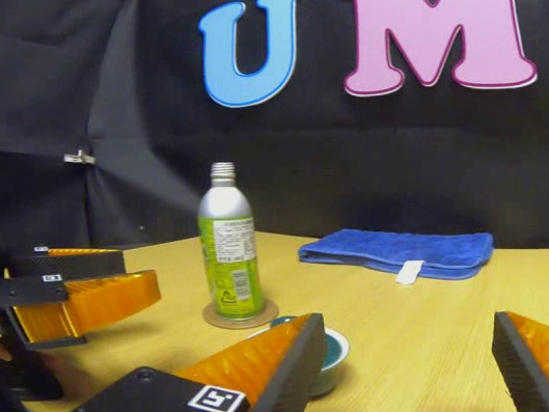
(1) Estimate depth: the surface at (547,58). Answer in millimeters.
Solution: 365
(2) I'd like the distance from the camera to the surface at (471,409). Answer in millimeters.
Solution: 167
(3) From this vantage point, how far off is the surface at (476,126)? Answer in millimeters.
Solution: 496
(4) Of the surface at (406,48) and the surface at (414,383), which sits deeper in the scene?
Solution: surface at (406,48)
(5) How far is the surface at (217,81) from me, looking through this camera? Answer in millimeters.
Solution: 849
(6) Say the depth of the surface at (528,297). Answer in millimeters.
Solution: 313
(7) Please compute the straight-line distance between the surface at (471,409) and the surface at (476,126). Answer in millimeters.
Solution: 527
